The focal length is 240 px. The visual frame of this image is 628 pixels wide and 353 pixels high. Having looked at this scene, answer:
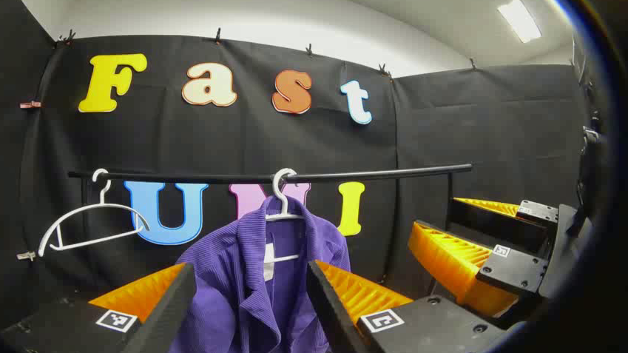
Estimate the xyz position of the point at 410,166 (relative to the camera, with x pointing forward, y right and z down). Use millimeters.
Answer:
(990, 434, -37)

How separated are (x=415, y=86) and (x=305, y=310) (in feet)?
4.015

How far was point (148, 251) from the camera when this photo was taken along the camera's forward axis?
0.655m

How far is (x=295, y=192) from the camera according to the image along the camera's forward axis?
96.6cm

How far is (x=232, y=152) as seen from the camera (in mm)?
891

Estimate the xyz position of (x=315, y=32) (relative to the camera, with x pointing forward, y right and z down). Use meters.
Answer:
(1.408, 0.079, -1.142)

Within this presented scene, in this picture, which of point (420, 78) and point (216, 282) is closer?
point (216, 282)

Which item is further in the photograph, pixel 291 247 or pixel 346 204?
pixel 346 204

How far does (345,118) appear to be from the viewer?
1093mm

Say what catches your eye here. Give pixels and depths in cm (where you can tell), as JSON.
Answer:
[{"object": "white hanger", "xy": [282, 198]}, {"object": "purple jacket", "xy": [252, 297], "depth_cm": 32.5}]

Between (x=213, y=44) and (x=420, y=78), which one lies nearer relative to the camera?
(x=213, y=44)

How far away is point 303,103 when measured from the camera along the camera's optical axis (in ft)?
3.403

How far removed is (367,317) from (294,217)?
0.354 meters

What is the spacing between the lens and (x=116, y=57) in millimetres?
656

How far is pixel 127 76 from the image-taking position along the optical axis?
687 mm

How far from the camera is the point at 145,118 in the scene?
2.398 ft

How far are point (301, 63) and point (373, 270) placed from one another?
1.245 metres

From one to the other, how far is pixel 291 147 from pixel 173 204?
0.546 metres
